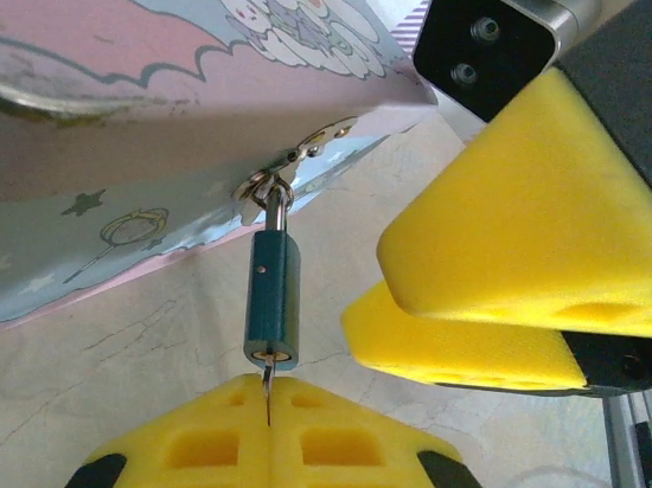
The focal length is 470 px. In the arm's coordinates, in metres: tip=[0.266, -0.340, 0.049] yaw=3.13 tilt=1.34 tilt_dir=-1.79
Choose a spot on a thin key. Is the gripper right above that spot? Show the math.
Thin key: at (267, 390)
Spot straight below the gripper: (269, 403)
Error right in the image ≈ -0.007 m
Error up in the image ≈ -0.003 m
Image right, in the arm's axes = (cos(yaw), sin(yaw)) = (cos(3.13), sin(3.13)) = (-1.000, 0.012)
Image up, in the arm's axes = (-sin(yaw), cos(yaw)) = (-0.012, -1.000)
Move = error right × image right + error up × image up = -0.007 × (-1.000, 0.012) + (-0.003) × (-0.012, -1.000) = (0.007, 0.003) m
New position = tip + move = (0.266, -0.340) + (0.007, 0.003) = (0.273, -0.337) m
Distance to move = √(0.007² + 0.003²) = 0.008 m
Lined up (within 0.02 m)? 0.008 < 0.02, so yes
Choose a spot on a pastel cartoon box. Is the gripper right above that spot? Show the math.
Pastel cartoon box: at (72, 84)
Spot straight below the gripper: (269, 403)
Error right in the image ≈ -0.059 m
Error up in the image ≈ -0.002 m
Image right, in the arm's axes = (cos(yaw), sin(yaw)) = (cos(3.13), sin(3.13)) = (-1.000, 0.012)
Image up, in the arm's axes = (-sin(yaw), cos(yaw)) = (-0.012, -1.000)
Move = error right × image right + error up × image up = -0.059 × (-1.000, 0.012) + (-0.002) × (-0.012, -1.000) = (0.059, 0.001) m
New position = tip + move = (0.266, -0.340) + (0.059, 0.001) = (0.325, -0.339) m
Distance to move = √(0.059² + 0.001²) = 0.059 m
Lined up (within 0.02 m)? 0.059 ≥ 0.02, so no
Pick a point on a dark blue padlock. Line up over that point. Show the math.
Dark blue padlock: at (273, 299)
Spot straight below the gripper: (269, 403)
Error right in the image ≈ -0.009 m
Error up in the image ≈ 0.014 m
Image right, in the arm's axes = (cos(yaw), sin(yaw)) = (cos(3.13), sin(3.13)) = (-1.000, 0.012)
Image up, in the arm's axes = (-sin(yaw), cos(yaw)) = (-0.012, -1.000)
Move = error right × image right + error up × image up = -0.009 × (-1.000, 0.012) + 0.014 × (-0.012, -1.000) = (0.009, -0.014) m
New position = tip + move = (0.266, -0.340) + (0.009, -0.014) = (0.275, -0.354) m
Distance to move = √(0.009² + (-0.014)²) = 0.017 m
Lined up already (within 0.02 m)? 0.017 < 0.02, so yes
